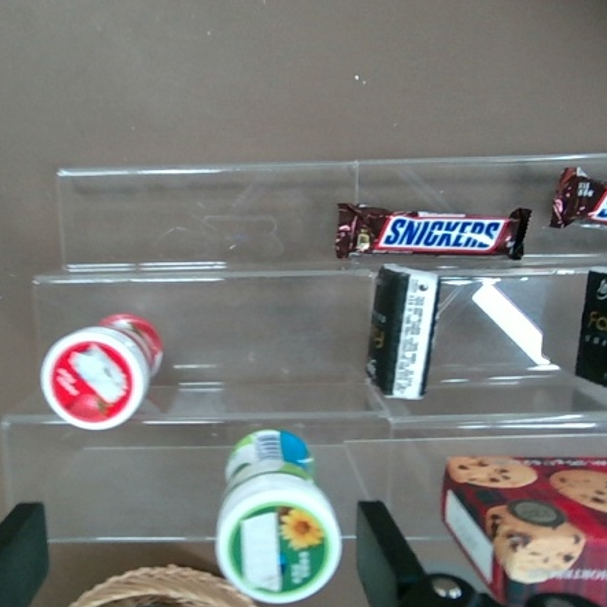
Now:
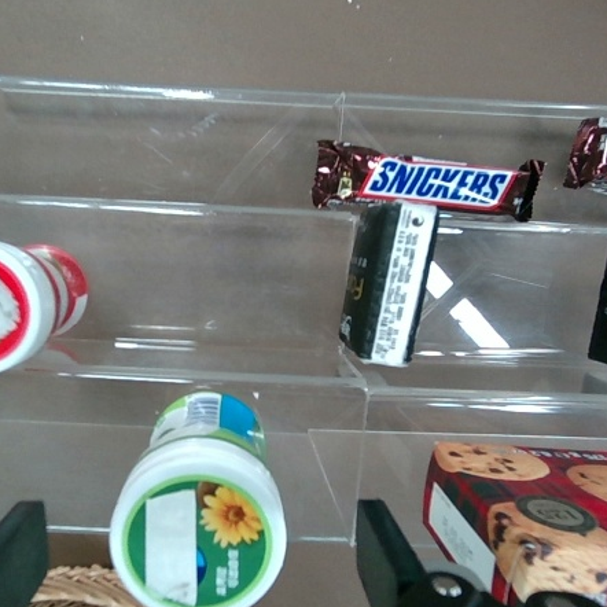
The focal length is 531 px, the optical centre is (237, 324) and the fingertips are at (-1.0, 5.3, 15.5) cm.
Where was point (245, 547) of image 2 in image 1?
[311, 549]
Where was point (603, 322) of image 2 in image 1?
[584, 347]
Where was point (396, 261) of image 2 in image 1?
[408, 319]
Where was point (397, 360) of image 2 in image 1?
[414, 394]
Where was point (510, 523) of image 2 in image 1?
[501, 522]
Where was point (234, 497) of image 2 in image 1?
[302, 516]
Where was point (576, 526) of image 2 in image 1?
[549, 522]
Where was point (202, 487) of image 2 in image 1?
[279, 510]
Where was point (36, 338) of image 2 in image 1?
[139, 400]
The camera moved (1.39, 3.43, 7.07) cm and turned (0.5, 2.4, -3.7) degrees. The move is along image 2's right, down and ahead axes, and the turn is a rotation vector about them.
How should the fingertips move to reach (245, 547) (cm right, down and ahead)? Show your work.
In image 1: (311, 549)
Lens distortion: small
Without the rotation = (311, 549) rotated by (-0.5, -2.4, 3.7) degrees = (274, 557)
Disparity in x = 274 - 245 = 29 px
Pixels from centre = 274 - 237 = 37 px
Depth = (focal length * move right - pixels from centre * move ahead) / disparity = (531 * 1.39 - 37 * 7.07) / 29 = (738.09 - 261.59) / 29 = 476.5 / 29 = 16.4 cm
Right of the camera = (x - centre x) * depth / focal length = (245 - 237) * 16.4 / 531 = 0.2 cm
Down from the camera = (y - centre y) * depth / focal length = (547 - 324) * 16.4 / 531 = 6.9 cm
From the fingertips = (right, down, depth) - fingertips = (0.2, 6.9, 16.4) - (-1.0, 5.3, 15.5) = (1.2, 1.6, 0.9) cm
Between the fingers? maybe
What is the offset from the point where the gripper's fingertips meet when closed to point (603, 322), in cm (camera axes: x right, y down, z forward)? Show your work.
In image 1: (584, 347)
Lens distortion: small
Without the rotation = (584, 347) rotated by (-0.5, -2.4, 3.7) degrees = (551, 372)
Disparity in x = 551 - 603 = -52 px
Pixels from centre = 551 - 237 = 314 px
Depth = (focal length * move right - pixels from centre * move ahead) / disparity = (531 * 1.39 - 314 * 7.07) / (-52) = (738.09 - 2219.98) / (-52) = -1481.89 / (-52) = 28.5 cm
Right of the camera ~ 19.9 cm
Down from the camera ~ -0.2 cm
From the fingertips = (right, down, depth) - fingertips = (19.9, -0.2, 28.5) - (-1.0, 5.3, 15.5) = (20.9, -5.5, 13.0) cm
Between the fingers? no
